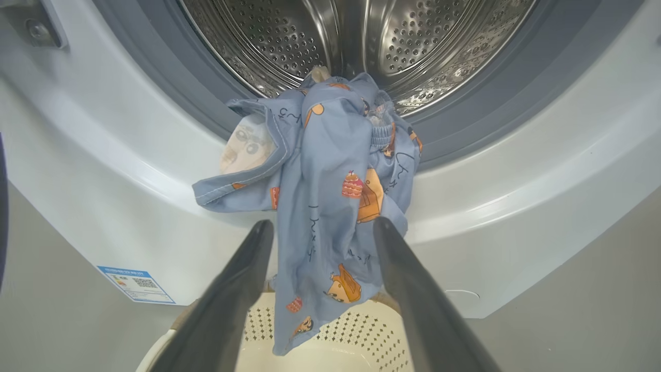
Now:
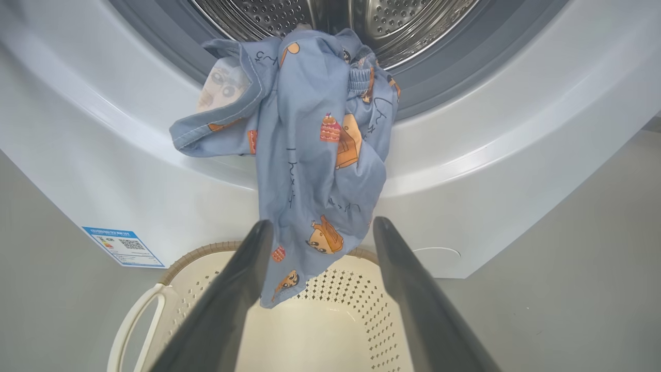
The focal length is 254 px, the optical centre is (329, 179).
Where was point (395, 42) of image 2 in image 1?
[407, 78]
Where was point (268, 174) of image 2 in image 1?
[289, 230]
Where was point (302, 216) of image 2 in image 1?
[322, 270]
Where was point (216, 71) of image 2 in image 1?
[240, 129]
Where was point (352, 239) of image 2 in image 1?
[370, 287]
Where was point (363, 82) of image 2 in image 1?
[385, 137]
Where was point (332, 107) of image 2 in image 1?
[355, 165]
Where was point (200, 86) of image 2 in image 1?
[219, 138]
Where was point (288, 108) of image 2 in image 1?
[312, 168]
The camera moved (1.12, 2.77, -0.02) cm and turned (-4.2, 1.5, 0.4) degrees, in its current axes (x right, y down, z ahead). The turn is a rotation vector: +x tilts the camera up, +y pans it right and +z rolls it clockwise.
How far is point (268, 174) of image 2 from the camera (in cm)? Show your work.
In image 1: (289, 230)
Lens distortion: small
With the camera's turn undone = (289, 230) rotated by (4.2, -1.5, -0.4) degrees = (283, 211)
Disparity in y = 211 - 174 = 37 px
Pixels from centre = 211 - 179 = 32 px
Depth = (focal length * move down - pixels from centre * move ahead) / disparity = (254 * 2.77 - 32 * (-0.02)) / 37 = (703.58 - (-0.64)) / 37 = 704.22 / 37 = 19.0 cm
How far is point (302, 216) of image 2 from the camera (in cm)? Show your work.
In image 1: (322, 270)
Lens distortion: small
With the camera's turn undone = (322, 270) rotated by (4.2, -1.5, -0.4) degrees = (316, 250)
Disparity in y = 250 - 216 = 34 px
Pixels from centre = 250 - 179 = 71 px
Depth = (focal length * move down - pixels from centre * move ahead) / disparity = (254 * 2.77 - 71 * (-0.02)) / 34 = (703.58 - (-1.42)) / 34 = 705 / 34 = 20.7 cm
